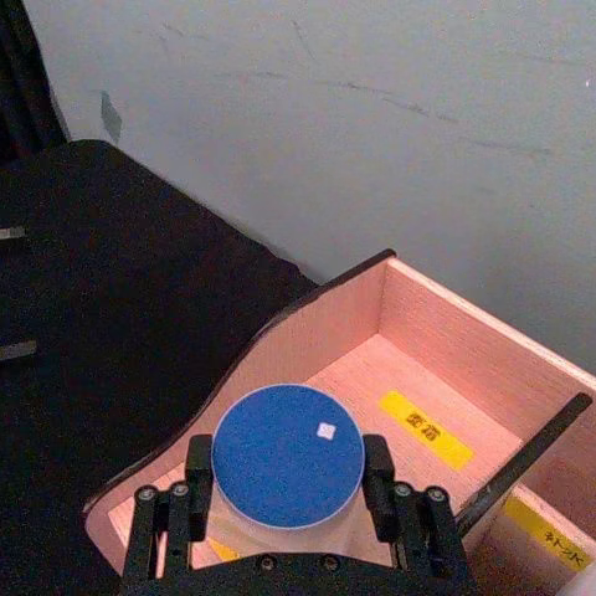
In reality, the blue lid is 5 centimetres wide.
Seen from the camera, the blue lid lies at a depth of 15 centimetres.
